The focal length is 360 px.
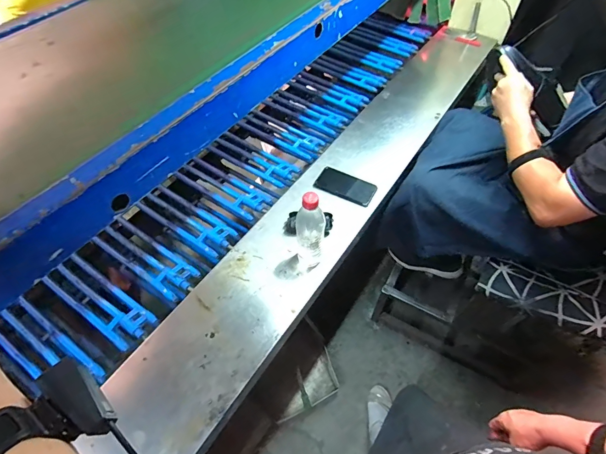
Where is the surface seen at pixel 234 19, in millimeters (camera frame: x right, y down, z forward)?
(-247, -756, 1317)

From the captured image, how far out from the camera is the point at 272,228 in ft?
2.970

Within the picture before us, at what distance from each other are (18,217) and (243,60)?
0.398 m

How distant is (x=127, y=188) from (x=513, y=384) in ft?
4.499

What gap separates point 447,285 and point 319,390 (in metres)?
0.607

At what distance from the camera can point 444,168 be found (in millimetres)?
965

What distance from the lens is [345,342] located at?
1396 mm

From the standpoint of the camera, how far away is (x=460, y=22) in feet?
4.879

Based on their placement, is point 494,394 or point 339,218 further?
point 494,394

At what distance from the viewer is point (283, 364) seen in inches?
51.60

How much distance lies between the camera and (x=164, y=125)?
51.4 cm

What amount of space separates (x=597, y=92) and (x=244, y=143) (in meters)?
0.887

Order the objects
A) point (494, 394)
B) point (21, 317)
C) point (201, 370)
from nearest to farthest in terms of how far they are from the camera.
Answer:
point (201, 370), point (21, 317), point (494, 394)

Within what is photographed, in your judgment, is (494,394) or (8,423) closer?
(8,423)

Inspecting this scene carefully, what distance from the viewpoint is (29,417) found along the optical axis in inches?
11.27

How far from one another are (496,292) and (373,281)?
627 mm

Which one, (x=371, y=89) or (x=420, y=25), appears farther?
(x=420, y=25)

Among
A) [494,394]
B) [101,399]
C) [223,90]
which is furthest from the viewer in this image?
[494,394]

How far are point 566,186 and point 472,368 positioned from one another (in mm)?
902

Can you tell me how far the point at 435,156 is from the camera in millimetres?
1134

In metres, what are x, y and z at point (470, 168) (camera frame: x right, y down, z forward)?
(0.440, -0.152, 0.933)

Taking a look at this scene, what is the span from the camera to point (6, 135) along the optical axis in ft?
1.719

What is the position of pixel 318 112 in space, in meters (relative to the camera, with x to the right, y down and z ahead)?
(0.054, -0.392, 1.229)
